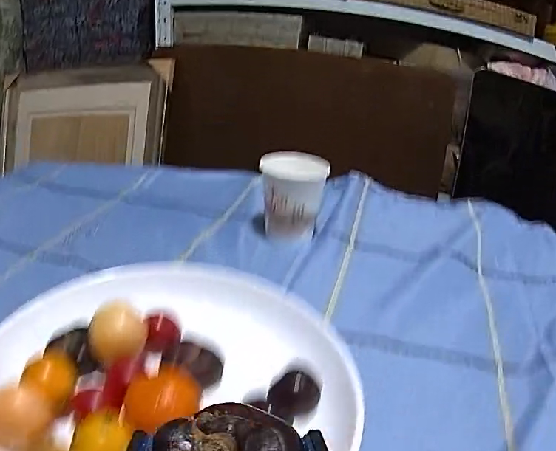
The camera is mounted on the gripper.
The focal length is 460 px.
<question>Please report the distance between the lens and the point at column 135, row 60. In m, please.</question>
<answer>1.37 metres</answer>
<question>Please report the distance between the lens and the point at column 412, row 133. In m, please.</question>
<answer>1.25 metres</answer>
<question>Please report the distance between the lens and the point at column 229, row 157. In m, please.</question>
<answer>1.37 metres</answer>
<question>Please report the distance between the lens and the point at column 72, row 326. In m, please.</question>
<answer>0.30 metres</answer>
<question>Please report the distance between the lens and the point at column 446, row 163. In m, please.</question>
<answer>1.25 metres</answer>
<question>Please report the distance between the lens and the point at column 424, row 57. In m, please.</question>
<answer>1.24 metres</answer>
